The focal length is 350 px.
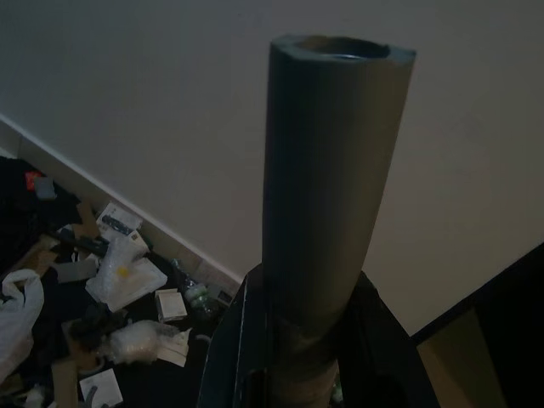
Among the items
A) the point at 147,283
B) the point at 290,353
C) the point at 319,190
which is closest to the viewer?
the point at 319,190

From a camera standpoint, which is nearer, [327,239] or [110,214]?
[327,239]

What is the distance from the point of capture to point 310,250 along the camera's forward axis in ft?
0.210

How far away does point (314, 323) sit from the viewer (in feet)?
0.245

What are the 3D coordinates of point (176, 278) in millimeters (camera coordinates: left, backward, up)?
(229, -840, -187)

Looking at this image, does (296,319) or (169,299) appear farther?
(169,299)

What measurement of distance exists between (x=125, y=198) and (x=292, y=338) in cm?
86.0

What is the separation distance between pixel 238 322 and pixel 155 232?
2.781 feet

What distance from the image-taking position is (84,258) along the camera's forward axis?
2.389ft

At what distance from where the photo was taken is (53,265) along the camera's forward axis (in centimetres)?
67.1

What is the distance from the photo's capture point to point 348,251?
66 millimetres

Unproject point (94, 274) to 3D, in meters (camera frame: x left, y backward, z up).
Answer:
(0.360, -0.707, -0.150)

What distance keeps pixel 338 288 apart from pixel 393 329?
0.015 meters

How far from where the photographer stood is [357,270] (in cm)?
7.3

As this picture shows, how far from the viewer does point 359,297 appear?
0.255ft

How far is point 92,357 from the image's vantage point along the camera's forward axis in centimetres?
59.2

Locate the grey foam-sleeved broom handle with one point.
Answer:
(327,171)
